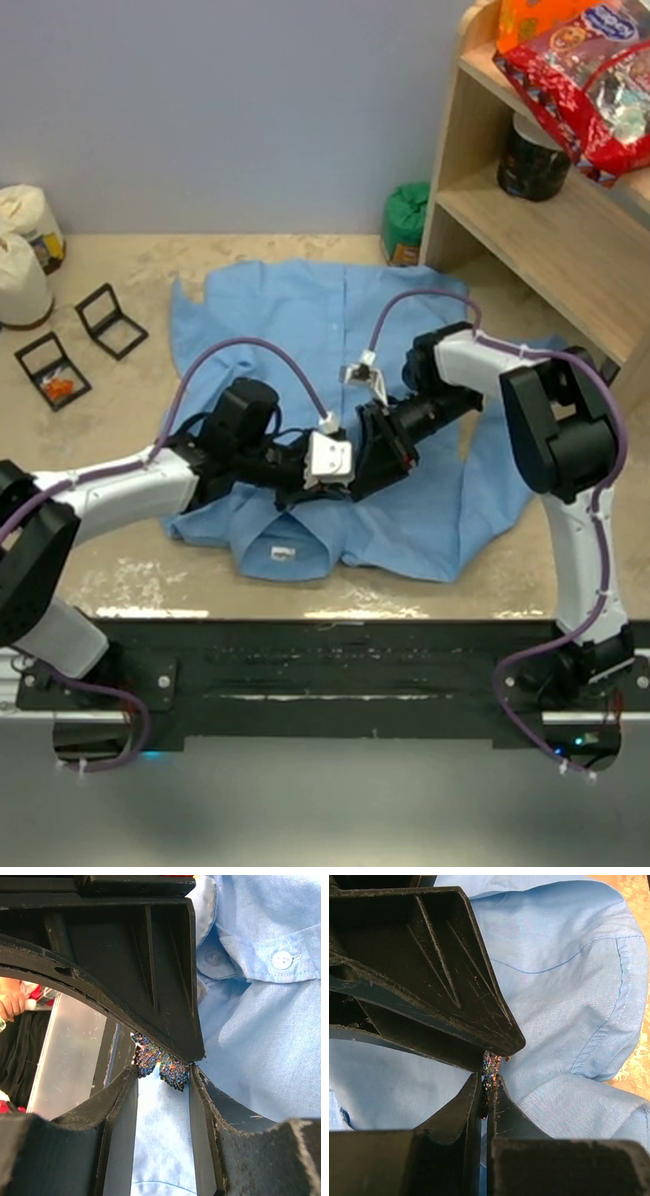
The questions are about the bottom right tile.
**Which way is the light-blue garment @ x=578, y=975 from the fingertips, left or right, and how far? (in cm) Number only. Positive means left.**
-7

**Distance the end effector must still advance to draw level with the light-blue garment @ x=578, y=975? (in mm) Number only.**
100

